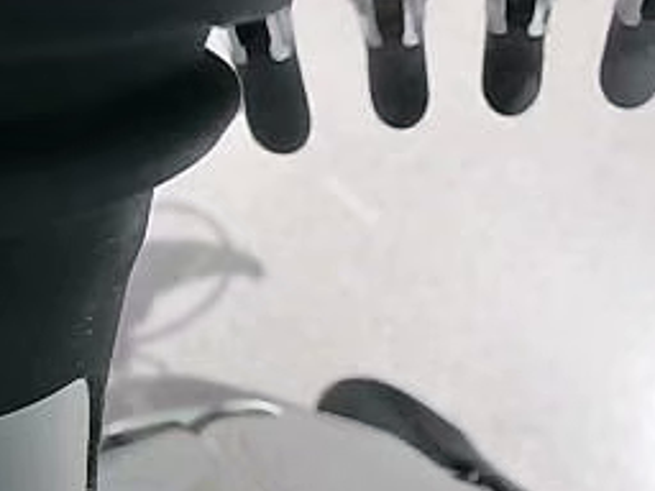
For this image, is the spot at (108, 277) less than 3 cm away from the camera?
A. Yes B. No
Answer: B.
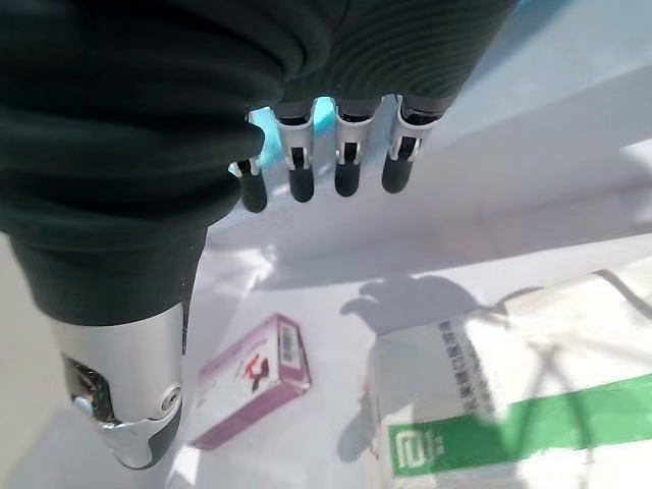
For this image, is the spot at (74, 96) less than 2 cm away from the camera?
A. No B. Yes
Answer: A.
